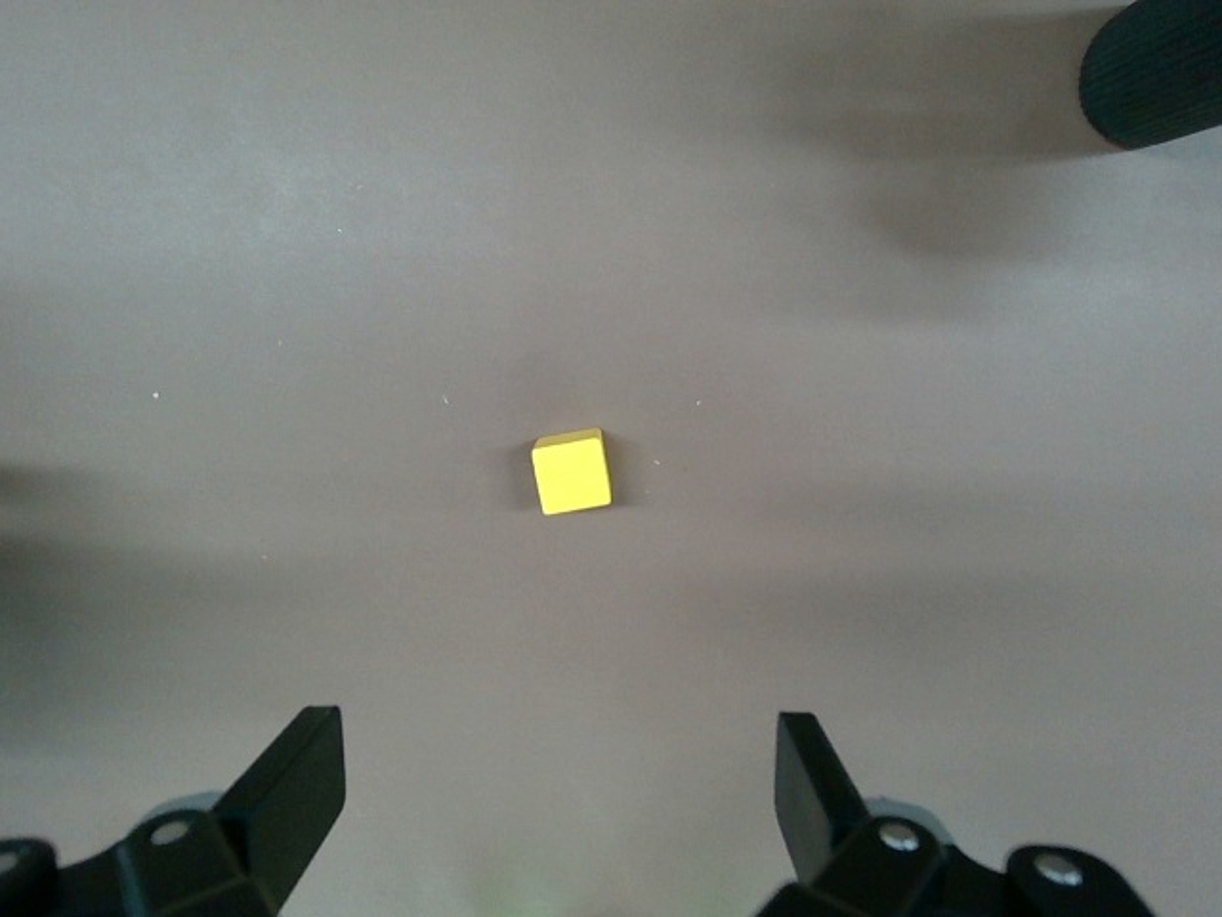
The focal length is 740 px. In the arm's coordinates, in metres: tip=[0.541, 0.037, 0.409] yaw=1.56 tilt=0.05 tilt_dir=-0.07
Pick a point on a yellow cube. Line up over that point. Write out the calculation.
Yellow cube: at (569, 459)
Where the gripper would land: (596, 458)
Offset right in the picture ≈ -0.019 m
Offset up in the picture ≈ 0.000 m
Picture right, in the arm's axes = (cos(yaw), sin(yaw)) = (cos(1.56), sin(1.56)) = (0.011, 1.000)
Picture up, in the arm's axes = (-sin(yaw), cos(yaw)) = (-1.000, 0.011)
Move = offset right * picture right + offset up * picture up = -0.019 * (0.011, 1.000) + 0.000 * (-1.000, 0.011) = (0.000, -0.019) m
Goal = tip + move = (0.541, 0.037) + (0.000, -0.019) = (0.541, 0.018) m
Length of the move = sqrt(0.000^2 + (-0.019)^2) = 0.019 m
Lined up before the move (within 0.02 m)? 0.019 < 0.02, so yes
